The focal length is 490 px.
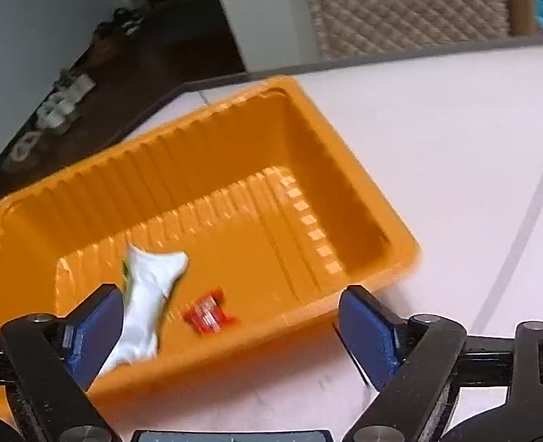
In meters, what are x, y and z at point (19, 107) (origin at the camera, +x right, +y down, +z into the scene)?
(-1.205, -0.529, 2.132)

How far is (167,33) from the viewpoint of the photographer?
2.646 meters

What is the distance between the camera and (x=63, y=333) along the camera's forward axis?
9.6cm

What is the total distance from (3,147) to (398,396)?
2364mm

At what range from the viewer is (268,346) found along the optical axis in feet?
0.948

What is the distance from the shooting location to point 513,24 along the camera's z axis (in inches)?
36.40

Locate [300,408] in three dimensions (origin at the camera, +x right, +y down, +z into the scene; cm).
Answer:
(1.8, 10.8, 27.3)

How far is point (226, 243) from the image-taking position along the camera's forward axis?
0.373 metres

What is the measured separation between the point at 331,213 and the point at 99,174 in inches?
7.38

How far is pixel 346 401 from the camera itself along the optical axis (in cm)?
26.8

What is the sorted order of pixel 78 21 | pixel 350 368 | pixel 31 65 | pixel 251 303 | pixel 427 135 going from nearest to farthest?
1. pixel 350 368
2. pixel 251 303
3. pixel 427 135
4. pixel 31 65
5. pixel 78 21

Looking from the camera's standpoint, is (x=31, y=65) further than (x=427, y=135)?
Yes

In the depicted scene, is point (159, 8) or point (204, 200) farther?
point (159, 8)

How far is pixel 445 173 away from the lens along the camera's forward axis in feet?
1.193

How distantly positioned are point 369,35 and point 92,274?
2.890 ft

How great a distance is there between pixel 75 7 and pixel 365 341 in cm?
287.9

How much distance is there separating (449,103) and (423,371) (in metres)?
0.387

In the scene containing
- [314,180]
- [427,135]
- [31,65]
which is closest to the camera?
[314,180]

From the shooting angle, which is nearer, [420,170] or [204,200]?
[420,170]

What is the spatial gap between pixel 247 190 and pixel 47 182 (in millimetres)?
166

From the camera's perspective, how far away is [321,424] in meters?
0.262

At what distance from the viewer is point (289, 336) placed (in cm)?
28.4

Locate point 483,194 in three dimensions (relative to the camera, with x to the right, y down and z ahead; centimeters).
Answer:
(15.4, -1.6, 33.9)
